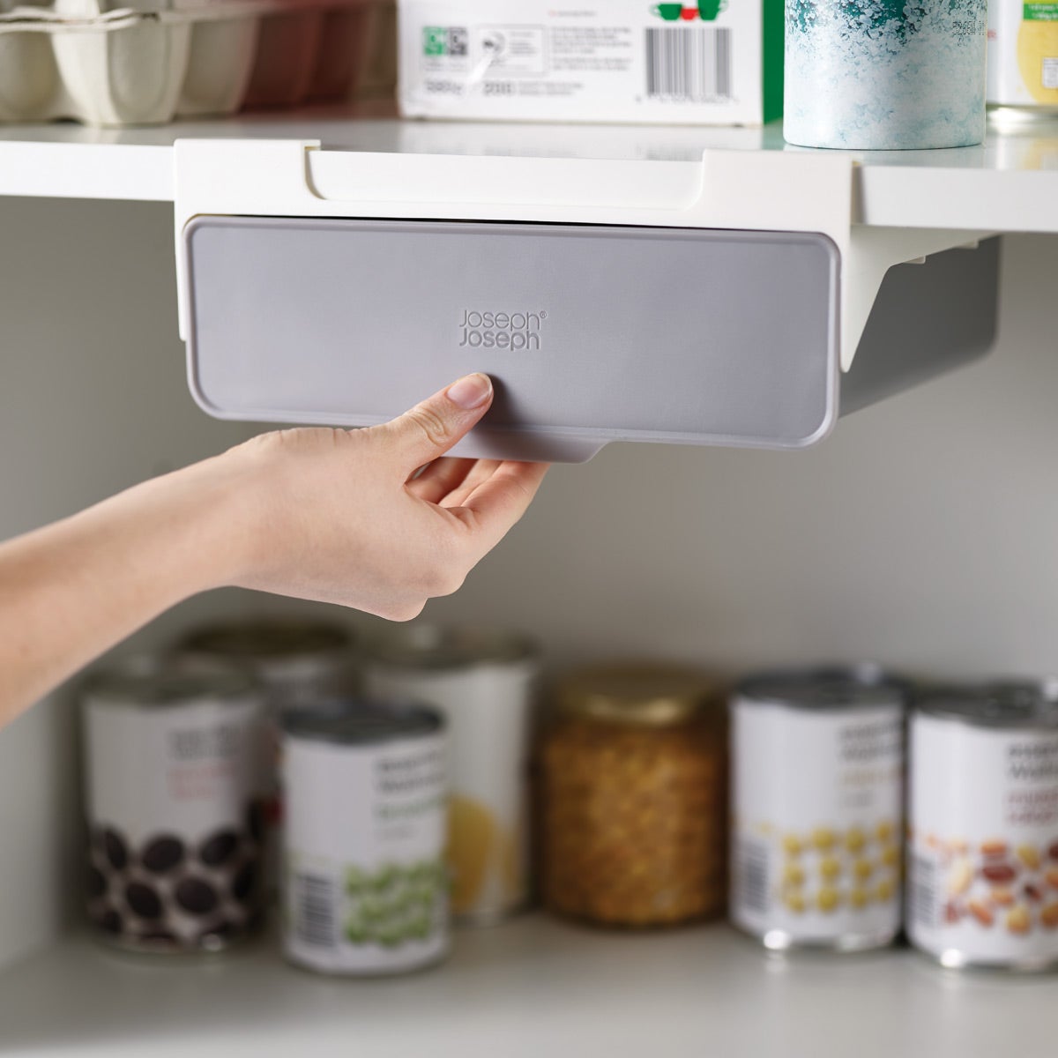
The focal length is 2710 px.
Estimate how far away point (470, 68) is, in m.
1.000
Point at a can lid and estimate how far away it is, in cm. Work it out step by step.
Position in the image: (164, 684)
Opposite edges: (81, 689), (255, 684)
Apparent span = sqrt((255 - 81)**2 + (689 - 684)**2) = 174 px
Real span ~ 7.5 cm
Distance = focal length * real span / apparent span = 2710 * 7.5 / 174 = 116.8 cm
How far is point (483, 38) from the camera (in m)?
0.993
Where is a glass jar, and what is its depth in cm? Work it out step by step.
Position in the image: (636, 798)
Opposite edges: (631, 925), (640, 665)
Apparent span = sqrt((640 - 631)**2 + (925 - 665)**2) = 260 px
Real span ~ 11.1 cm
Distance = focal length * real span / apparent span = 2710 * 11.1 / 260 = 115.7 cm
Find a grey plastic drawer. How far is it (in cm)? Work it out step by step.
Position in the image: (518, 328)
Opposite edges: (190, 312), (836, 344)
Apparent span = sqrt((836 - 190)**2 + (344 - 312)**2) = 647 px
Real span ~ 21.2 cm
Distance = focal length * real span / apparent span = 2710 * 21.2 / 647 = 88.8 cm
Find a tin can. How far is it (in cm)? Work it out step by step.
Position in the image: (474, 750)
Opposite edges: (446, 629), (508, 913)
Apparent span = sqrt((508 - 446)**2 + (913 - 629)**2) = 291 px
Real span ~ 12.6 cm
Distance = focal length * real span / apparent span = 2710 * 12.6 / 291 = 117.3 cm
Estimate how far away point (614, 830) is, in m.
1.148
